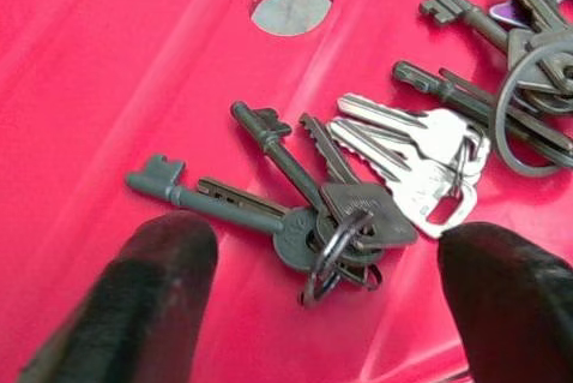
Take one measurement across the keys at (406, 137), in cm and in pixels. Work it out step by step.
Physical span: about 4.3 cm
Edge pixels: (370, 101), (474, 204)
Span in the image = sqrt((474 - 370)^2 + (204 - 101)^2) = 146 px
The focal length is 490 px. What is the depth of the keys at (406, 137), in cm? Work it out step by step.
Depth = focal length * physical span / span in the image = 490 * 4.3 / 146 = 14.4 cm
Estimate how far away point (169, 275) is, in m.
0.07
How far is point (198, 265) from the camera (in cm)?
8.6
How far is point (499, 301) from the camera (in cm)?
7.8
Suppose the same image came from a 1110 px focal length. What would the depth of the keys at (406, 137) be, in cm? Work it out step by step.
Depth = focal length * physical span / span in the image = 1110 * 4.3 / 146 = 32.7 cm
